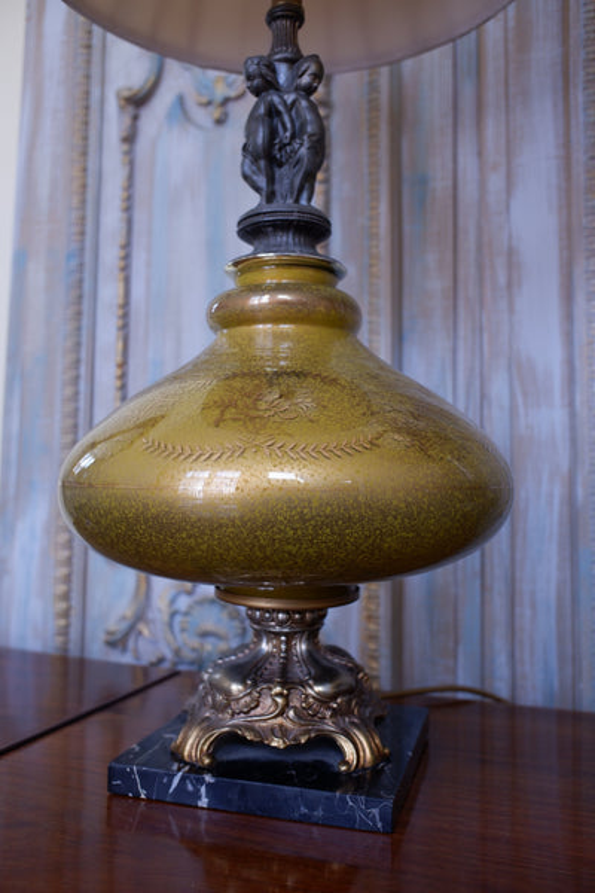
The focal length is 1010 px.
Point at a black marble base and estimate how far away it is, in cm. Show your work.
Pixel: (280, 777)
Edge pixels: (110, 777), (414, 771)
Apparent size = √((414 − 110)² + (777 − 771)²) = 304 px
True size ≈ 20.0 cm
Distance from the camera = focal length × true size / apparent size = 1010 × 20.0 / 304 = 66.4 cm
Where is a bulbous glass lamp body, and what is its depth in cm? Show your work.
Pixel: (283, 453)
Edge pixels: (69, 457), (497, 453)
Apparent size = √((497 − 69)² + (457 − 453)²) = 428 px
True size ≈ 26.4 cm
Distance from the camera = focal length × true size / apparent size = 1010 × 26.4 / 428 = 62.3 cm
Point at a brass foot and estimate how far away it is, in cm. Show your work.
Pixel: (286, 694)
Edge pixels: (197, 694), (378, 698)
Apparent size = √((378 − 197)² + (698 − 694)²) = 181 px
True size ≈ 12.7 cm
Distance from the camera = focal length × true size / apparent size = 1010 × 12.7 / 181 = 70.9 cm
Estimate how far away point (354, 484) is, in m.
0.591
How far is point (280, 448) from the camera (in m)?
0.598
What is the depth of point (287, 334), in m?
0.697
